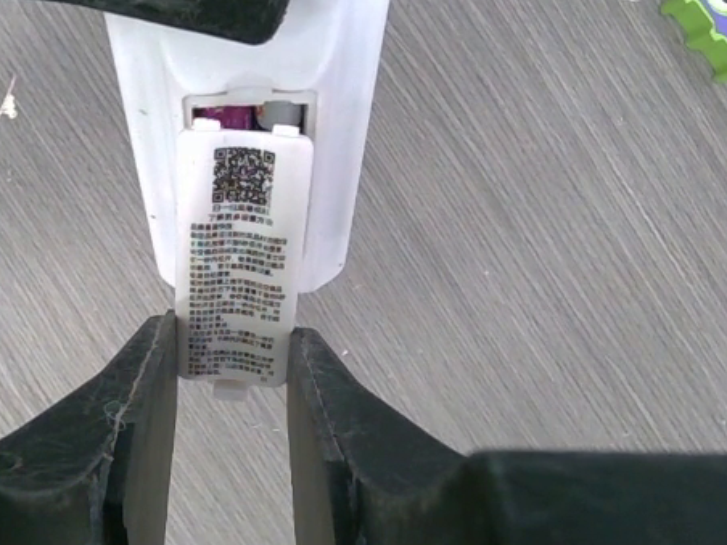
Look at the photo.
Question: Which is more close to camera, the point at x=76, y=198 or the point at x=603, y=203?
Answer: The point at x=76, y=198.

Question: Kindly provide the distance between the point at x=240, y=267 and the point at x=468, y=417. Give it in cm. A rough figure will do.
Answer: 24 centimeters.

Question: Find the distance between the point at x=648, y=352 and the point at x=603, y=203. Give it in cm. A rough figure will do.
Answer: 8 centimeters.

